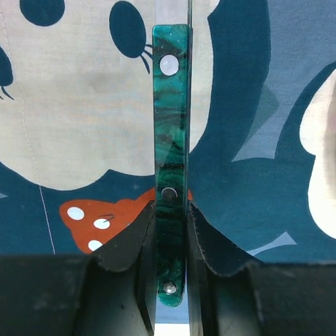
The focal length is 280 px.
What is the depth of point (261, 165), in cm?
14.0
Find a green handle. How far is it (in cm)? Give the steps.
Location: (171, 164)
Endpoints: (171, 25), (171, 306)
Size in the image = 306 - 25 = 281 px
Actual size ≈ 11.7 cm
Depth = focal length · actual size / size in the image = 280 · 11.7 / 281 = 11.7 cm
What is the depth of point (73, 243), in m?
0.171
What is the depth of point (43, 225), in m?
0.162
